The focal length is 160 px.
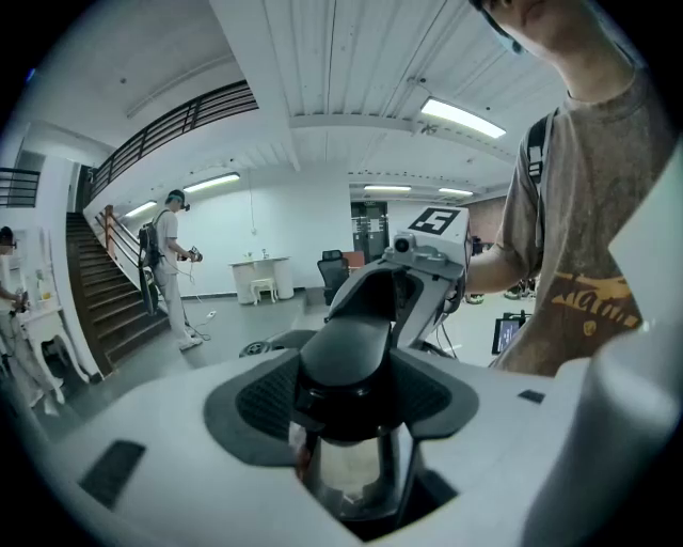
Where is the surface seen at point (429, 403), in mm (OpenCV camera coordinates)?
(40, 60, 56)

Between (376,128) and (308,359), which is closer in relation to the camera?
(308,359)

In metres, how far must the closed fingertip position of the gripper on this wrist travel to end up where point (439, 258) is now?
0.126

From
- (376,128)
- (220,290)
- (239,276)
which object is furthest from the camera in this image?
(220,290)

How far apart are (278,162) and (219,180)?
114.7 cm

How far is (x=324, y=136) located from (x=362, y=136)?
1.948 ft

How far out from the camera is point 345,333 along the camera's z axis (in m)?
0.113

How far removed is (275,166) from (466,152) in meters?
3.778

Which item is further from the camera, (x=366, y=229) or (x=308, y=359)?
(x=366, y=229)

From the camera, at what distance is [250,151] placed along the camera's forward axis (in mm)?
2063

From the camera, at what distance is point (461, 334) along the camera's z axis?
1692mm

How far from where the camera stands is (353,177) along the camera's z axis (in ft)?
11.937

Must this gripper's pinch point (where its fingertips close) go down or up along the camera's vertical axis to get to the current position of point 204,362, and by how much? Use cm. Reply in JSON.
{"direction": "down", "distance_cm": 80.6}

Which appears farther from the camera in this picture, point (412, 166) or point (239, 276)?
point (412, 166)

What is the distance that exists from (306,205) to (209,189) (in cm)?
219.6

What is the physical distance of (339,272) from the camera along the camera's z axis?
2574mm

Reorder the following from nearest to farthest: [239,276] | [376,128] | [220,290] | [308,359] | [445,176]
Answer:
[308,359] < [376,128] < [239,276] < [220,290] < [445,176]

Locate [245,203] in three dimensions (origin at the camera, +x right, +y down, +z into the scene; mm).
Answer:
(-1925, -1373, 2784)

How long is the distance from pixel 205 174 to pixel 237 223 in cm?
124.1

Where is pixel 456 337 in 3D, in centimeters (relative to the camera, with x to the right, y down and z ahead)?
(142.3, 81.3, 167.2)

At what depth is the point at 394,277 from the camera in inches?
7.09

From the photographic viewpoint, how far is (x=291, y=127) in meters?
1.536

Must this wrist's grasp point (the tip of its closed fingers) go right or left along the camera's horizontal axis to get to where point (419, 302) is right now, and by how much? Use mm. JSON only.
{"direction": "right", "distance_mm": 59}

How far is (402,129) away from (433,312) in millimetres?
2621

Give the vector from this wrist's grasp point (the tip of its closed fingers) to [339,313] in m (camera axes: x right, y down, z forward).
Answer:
(-0.010, -0.013, 0.043)

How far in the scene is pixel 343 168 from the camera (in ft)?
9.667

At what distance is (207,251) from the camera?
9.198 feet
